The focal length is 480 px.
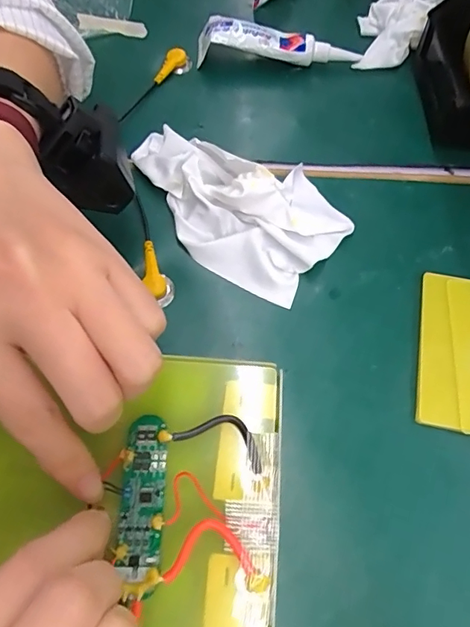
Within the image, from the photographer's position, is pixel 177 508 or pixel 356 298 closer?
pixel 177 508

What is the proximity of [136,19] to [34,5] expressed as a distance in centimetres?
15.5

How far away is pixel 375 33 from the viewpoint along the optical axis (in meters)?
0.394

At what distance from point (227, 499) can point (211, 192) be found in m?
0.188

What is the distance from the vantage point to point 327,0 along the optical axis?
438 millimetres

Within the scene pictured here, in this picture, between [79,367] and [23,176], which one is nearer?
[79,367]

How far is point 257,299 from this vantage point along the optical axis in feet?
1.019

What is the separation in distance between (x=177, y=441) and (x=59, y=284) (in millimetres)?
88

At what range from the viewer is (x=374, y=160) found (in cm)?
35.4

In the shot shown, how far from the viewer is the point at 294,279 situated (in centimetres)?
31.0

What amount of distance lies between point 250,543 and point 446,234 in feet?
0.777

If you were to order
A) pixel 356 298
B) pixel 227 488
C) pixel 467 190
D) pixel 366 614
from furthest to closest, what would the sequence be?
pixel 467 190
pixel 356 298
pixel 366 614
pixel 227 488

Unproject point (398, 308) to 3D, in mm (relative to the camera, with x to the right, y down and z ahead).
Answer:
(104, -4, 304)

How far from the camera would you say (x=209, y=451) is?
0.681 feet

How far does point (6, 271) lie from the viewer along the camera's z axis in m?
0.145

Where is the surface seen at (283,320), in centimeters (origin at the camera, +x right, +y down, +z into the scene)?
(3.1, 0.4, 30.7)

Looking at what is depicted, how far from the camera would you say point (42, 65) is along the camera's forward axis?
285 mm

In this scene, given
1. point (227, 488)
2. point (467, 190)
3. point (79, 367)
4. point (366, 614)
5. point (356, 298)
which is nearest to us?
point (79, 367)

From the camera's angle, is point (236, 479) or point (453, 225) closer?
point (236, 479)

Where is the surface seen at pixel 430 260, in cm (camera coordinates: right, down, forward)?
(13.1, -3.6, 31.5)

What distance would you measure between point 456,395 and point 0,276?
0.252m

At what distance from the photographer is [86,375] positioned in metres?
0.157

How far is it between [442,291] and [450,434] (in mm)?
88
